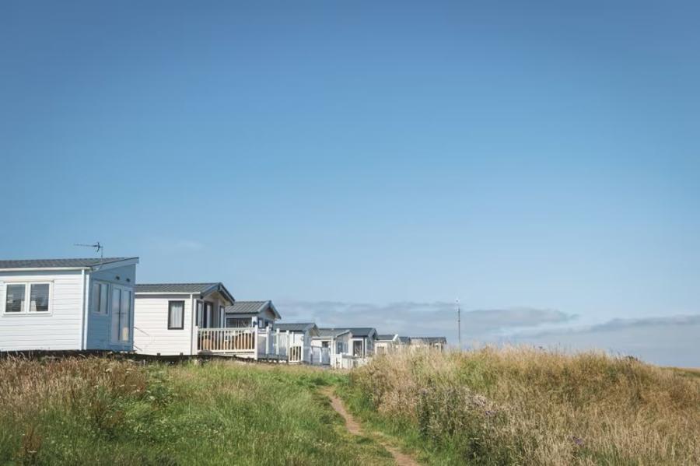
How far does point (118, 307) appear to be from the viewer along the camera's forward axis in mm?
33656

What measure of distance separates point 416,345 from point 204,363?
754 centimetres

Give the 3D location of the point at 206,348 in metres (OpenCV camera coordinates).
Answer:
(-7.88, 6.32, 38.56)

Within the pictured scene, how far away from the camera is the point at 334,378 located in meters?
27.2

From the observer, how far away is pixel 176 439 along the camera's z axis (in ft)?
33.9

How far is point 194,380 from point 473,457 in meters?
7.25

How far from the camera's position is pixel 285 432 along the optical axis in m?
11.5

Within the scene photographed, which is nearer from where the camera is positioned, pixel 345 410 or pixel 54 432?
pixel 54 432

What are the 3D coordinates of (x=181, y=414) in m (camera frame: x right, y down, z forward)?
(-2.96, 3.19, 12.37)

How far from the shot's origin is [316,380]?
25.1 meters

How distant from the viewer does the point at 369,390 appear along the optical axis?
1909 cm

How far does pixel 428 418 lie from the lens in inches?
543

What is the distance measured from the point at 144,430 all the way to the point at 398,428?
19.2 ft

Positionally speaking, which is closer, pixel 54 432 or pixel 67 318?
pixel 54 432

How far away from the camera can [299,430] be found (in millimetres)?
11977

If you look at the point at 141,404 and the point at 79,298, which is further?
the point at 79,298

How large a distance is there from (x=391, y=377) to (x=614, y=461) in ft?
27.4

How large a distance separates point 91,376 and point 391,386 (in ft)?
25.4

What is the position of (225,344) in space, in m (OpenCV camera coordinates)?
(-6.79, 6.05, 38.22)

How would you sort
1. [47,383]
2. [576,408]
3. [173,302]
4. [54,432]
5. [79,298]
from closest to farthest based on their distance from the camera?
[54,432] < [47,383] < [576,408] < [79,298] < [173,302]

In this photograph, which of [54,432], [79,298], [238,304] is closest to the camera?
[54,432]

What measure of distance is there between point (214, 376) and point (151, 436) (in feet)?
25.3

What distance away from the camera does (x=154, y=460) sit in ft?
28.5
